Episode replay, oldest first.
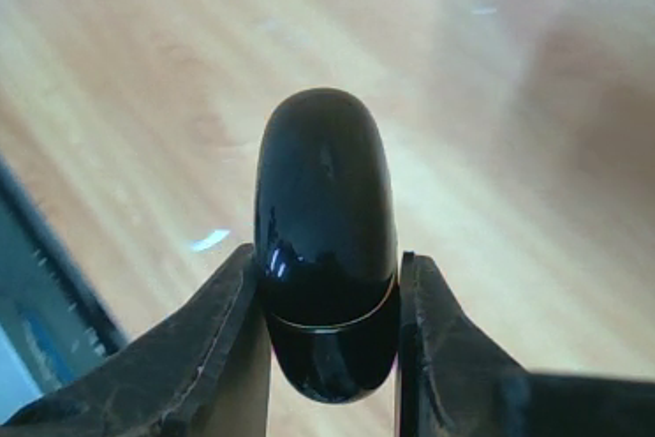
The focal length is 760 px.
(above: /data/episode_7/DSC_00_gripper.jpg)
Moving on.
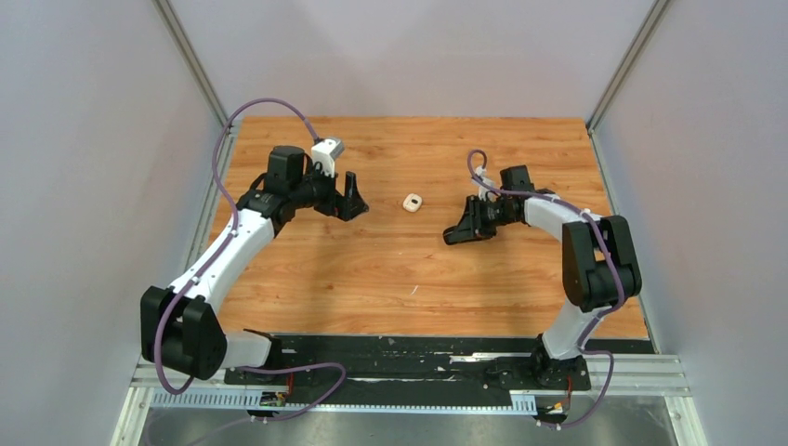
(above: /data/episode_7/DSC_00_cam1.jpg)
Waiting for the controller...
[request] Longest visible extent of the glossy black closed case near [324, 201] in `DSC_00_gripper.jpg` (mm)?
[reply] 53mm
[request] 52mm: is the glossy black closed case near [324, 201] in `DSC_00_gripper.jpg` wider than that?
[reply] no
